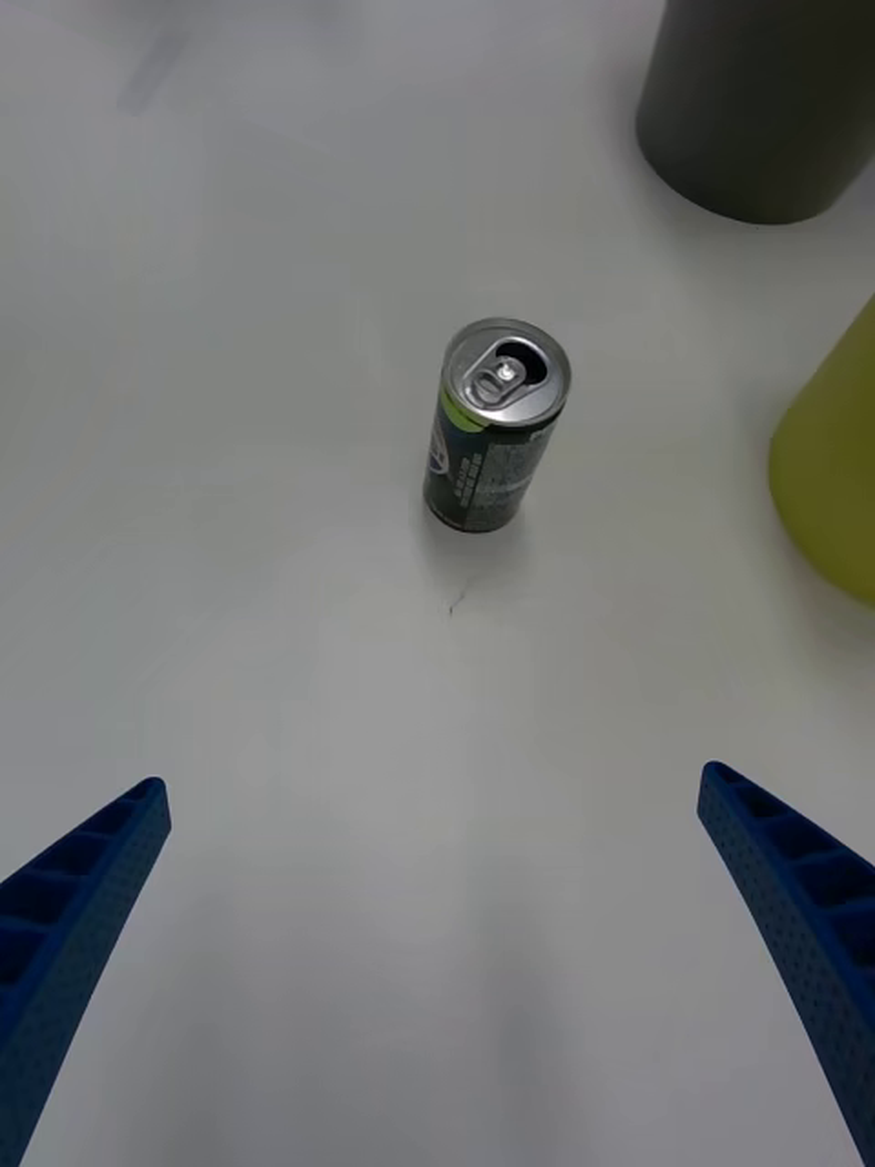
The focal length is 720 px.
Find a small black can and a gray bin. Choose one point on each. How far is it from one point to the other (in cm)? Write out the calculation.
Small black can: at (494, 429), depth ≈ 28.2 cm
Gray bin: at (768, 101), depth ≈ 40.1 cm
Gap across the image ≈ 27.1 cm
Depth gap = 40.1 - 28.2 = 11.9 cm
Total distance = √(gap across the image² + depth gap²) = √(27.1² + 11.9²) = 29.6 cm
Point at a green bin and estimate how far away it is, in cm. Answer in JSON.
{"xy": [837, 465], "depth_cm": 33.9}
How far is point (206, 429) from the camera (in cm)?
36.8
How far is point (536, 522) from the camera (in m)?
0.37
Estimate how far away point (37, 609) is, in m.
0.33
